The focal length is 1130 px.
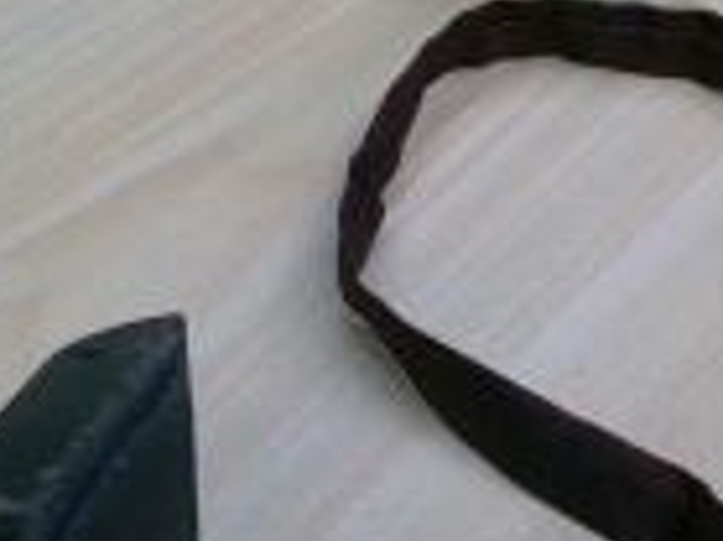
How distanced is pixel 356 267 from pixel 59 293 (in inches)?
1.94

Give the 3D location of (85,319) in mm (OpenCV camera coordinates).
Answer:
(-44, 8, 187)

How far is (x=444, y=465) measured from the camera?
16.9 cm

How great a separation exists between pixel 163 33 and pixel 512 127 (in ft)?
0.23

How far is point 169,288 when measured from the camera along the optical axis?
0.19 meters

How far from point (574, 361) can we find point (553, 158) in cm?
4.3

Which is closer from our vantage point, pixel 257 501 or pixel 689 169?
pixel 257 501

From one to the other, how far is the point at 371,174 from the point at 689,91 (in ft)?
0.21

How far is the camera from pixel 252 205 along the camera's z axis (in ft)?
0.65

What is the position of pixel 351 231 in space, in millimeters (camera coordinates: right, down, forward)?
(-1, -6, 188)

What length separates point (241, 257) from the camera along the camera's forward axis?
19.3 cm

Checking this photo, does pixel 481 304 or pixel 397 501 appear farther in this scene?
pixel 481 304

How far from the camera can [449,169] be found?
20.3 cm

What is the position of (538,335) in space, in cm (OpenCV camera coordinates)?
(2.9, 1.1, 18.2)

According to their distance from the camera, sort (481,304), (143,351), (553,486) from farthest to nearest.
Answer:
(481,304)
(553,486)
(143,351)

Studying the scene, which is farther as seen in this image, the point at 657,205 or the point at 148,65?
the point at 148,65

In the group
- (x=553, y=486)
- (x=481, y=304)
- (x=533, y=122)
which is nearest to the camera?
(x=553, y=486)

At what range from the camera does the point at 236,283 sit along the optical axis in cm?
19.0

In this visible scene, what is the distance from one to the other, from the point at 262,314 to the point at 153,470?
0.318 ft

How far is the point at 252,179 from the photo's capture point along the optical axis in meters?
0.20

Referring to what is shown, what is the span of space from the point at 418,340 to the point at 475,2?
0.09 meters

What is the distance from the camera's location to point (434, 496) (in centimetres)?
16.6

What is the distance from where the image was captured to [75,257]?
0.19m
